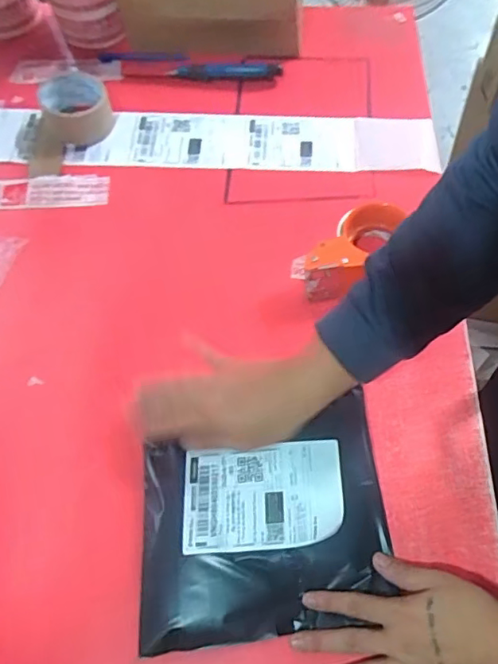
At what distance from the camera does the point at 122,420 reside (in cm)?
60.0

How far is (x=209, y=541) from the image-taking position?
0.495 meters

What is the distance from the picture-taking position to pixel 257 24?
83.9cm

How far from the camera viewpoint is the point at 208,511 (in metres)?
0.510

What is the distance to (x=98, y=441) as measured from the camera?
59.2cm

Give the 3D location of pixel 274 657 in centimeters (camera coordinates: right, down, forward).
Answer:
(2.8, 30.6, 48.4)

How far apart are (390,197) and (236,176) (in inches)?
8.16

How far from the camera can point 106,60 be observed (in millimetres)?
883

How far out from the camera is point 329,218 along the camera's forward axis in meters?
0.701

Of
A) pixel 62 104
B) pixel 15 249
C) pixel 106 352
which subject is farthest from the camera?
pixel 62 104

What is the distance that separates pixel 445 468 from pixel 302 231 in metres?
0.343

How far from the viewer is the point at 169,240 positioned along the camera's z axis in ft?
2.353

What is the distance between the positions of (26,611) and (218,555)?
0.621 feet

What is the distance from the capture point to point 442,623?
41.0cm

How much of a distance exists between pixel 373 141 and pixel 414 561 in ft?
1.857

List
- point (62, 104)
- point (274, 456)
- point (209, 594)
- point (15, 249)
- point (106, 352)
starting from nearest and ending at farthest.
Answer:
point (209, 594) < point (274, 456) < point (106, 352) < point (15, 249) < point (62, 104)

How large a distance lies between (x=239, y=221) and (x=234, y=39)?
0.322m

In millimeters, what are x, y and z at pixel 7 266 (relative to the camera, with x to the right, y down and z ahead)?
(-280, -72, 722)

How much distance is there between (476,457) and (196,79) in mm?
668

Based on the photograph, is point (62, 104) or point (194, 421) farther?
point (62, 104)

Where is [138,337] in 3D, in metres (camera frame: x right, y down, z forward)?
(-0.116, 0.012, 0.649)

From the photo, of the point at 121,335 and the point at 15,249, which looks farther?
the point at 15,249

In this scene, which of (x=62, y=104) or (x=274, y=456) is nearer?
(x=274, y=456)
